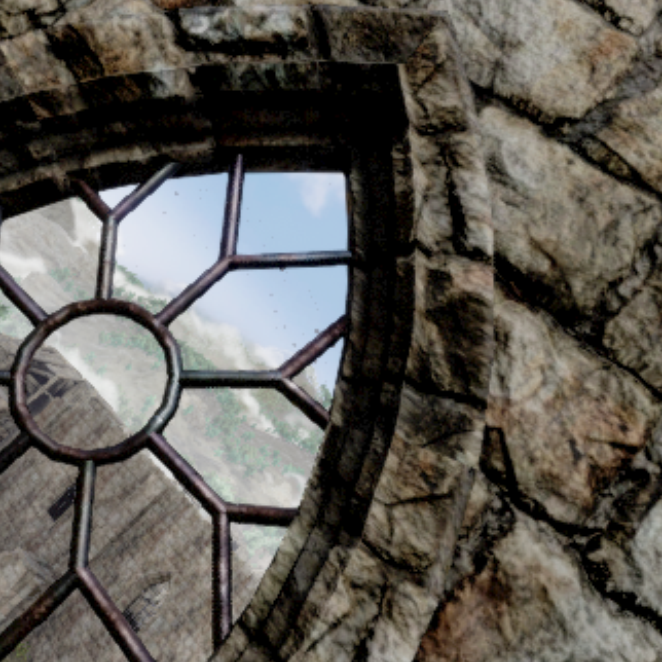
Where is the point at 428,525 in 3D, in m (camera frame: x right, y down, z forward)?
(0.19, 0.41, 1.39)

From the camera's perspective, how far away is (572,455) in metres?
1.54

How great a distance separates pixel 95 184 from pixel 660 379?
1.61 meters

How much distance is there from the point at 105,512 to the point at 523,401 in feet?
108

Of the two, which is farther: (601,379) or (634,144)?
(634,144)

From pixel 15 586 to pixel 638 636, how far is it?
30.4 metres

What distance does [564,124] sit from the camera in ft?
6.20

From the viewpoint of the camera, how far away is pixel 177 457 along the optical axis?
5.40 ft

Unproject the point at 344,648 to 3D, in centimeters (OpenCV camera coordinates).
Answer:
(2, 64, 131)

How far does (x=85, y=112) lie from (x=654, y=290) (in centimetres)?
156

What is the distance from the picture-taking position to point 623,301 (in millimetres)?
1701

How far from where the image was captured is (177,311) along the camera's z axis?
1803 millimetres

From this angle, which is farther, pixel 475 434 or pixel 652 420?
pixel 652 420

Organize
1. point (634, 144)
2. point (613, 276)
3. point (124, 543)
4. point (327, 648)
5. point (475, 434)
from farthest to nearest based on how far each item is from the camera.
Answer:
1. point (124, 543)
2. point (634, 144)
3. point (613, 276)
4. point (475, 434)
5. point (327, 648)

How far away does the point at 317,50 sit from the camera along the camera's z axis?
1.90 metres

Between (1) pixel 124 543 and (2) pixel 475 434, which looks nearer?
(2) pixel 475 434

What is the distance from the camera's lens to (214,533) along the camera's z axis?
1585 millimetres

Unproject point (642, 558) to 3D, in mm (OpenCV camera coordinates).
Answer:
(634, 479, 1474)

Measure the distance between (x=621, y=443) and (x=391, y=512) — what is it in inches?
21.3

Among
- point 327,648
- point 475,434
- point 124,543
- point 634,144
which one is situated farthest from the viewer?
point 124,543

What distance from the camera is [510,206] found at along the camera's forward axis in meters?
1.78

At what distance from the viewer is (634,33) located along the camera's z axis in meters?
2.03

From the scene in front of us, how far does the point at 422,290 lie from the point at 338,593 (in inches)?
28.5
